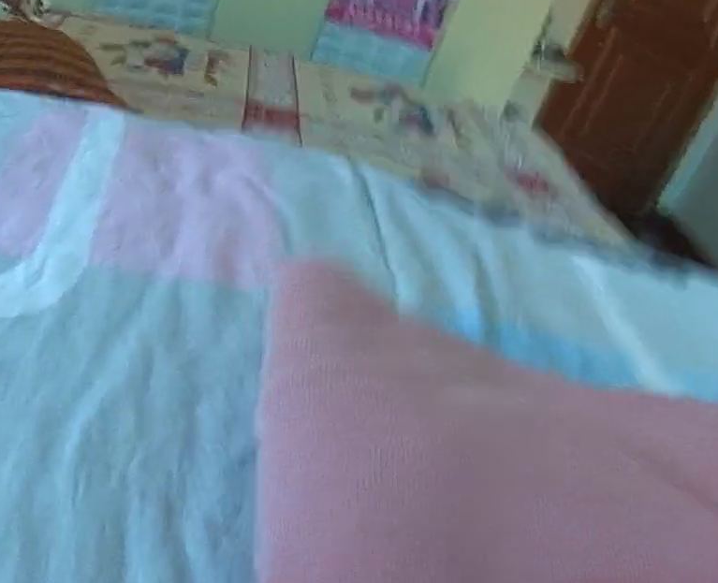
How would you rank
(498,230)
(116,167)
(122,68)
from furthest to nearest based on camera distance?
1. (122,68)
2. (498,230)
3. (116,167)

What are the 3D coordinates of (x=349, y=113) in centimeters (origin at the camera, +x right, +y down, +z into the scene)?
(-1.9, -40.3, 154.8)

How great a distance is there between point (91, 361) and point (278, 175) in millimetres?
205

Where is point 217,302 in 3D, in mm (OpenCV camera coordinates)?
(-62, 4, 305)

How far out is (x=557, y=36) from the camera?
9.292 feet

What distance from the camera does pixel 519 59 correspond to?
245.9cm

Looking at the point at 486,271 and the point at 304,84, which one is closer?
the point at 486,271

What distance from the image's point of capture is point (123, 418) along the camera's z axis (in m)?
0.234

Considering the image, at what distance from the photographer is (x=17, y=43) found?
112.5 cm

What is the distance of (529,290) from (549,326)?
31 mm

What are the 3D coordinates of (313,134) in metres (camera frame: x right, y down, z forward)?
(-0.089, -0.317, 1.379)

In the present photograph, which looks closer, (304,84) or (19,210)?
(19,210)

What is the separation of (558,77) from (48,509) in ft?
9.698

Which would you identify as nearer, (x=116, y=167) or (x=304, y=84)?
(x=116, y=167)

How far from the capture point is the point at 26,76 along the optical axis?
3.583 feet

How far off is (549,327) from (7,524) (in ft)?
0.971

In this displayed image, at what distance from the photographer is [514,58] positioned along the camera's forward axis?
2.455 metres

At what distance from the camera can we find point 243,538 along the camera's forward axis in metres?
0.210

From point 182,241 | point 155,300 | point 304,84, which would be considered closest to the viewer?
point 155,300

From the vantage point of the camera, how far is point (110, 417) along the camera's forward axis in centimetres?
23.3

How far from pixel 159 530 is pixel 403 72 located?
2.380 m

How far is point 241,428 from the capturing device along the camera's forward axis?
9.77 inches
